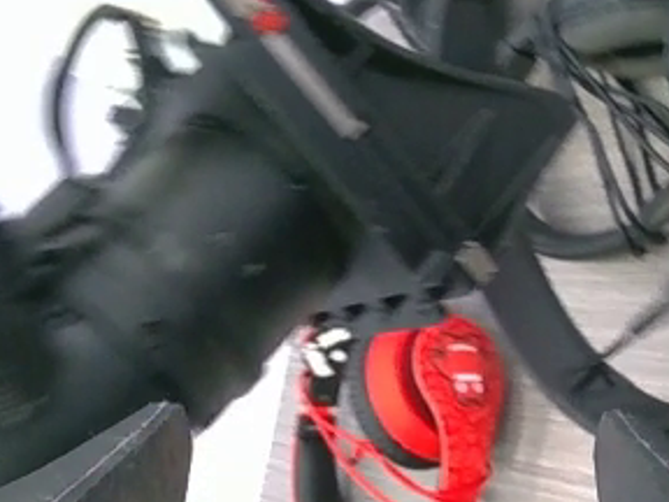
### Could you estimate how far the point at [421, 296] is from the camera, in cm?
about 21.5 cm

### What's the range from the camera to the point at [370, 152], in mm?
about 218 mm

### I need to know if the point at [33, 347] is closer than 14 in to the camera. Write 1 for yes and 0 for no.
1

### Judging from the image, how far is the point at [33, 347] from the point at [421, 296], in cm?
about 8.8 cm

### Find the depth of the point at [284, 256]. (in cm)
about 20.6 cm

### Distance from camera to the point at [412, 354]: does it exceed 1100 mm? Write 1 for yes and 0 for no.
0

